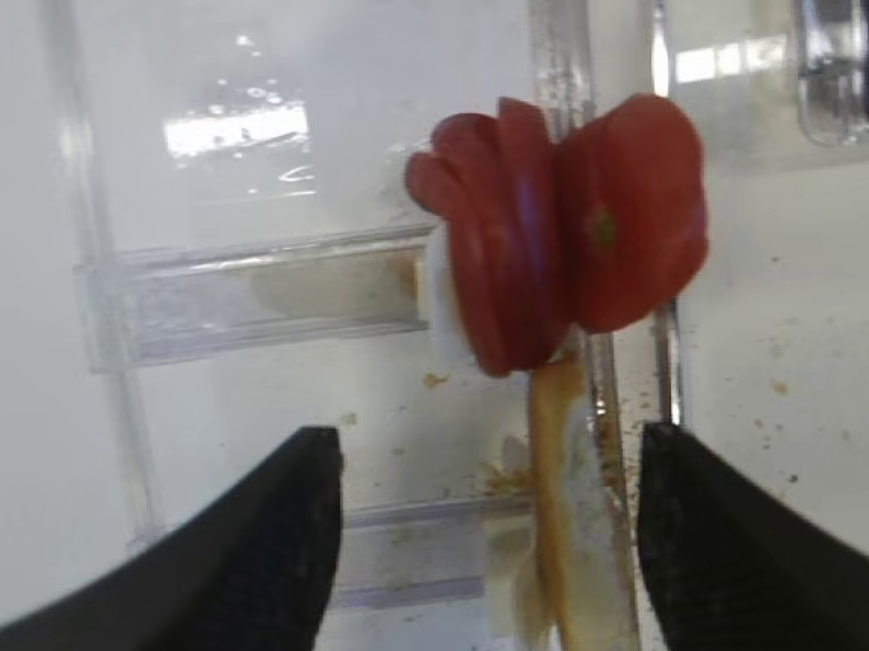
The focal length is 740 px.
In which lateral direction, left or right, does the tray stand tomato slices located at (559, 228) sit relative to the gripper?

right

i need the depth for the tray stand tomato slices located at (559, 228)
Give it in mm. Digits only.

213

